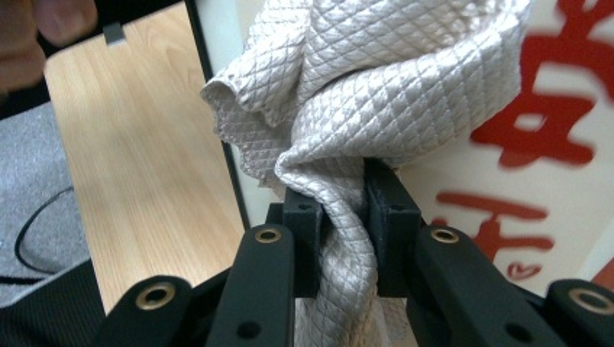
Of the spot at pixel (41, 214) and the spot at pixel (280, 54), which one is farther from the camera? the spot at pixel (41, 214)
The spot at pixel (76, 168) is how far from the soft cream quilted cloth at (377, 93)? around 25.2 cm
Work out how far the soft cream quilted cloth at (377, 93) is from the camera's viewpoint. around 7.4 cm
Are the camera and the spot at pixel (154, 93) separated by more than 10 cm? yes
Depth order question: does the spot at pixel (151, 78) come after the spot at pixel (329, 224) going away from the camera? yes
I want to know how far the spot at pixel (76, 168) is from the camera. around 23.7 cm
Using depth, how far is the spot at pixel (41, 214) from the spot at pixel (352, 104)? around 130.6 cm
Range to the spot at pixel (352, 104)? around 7.6 cm
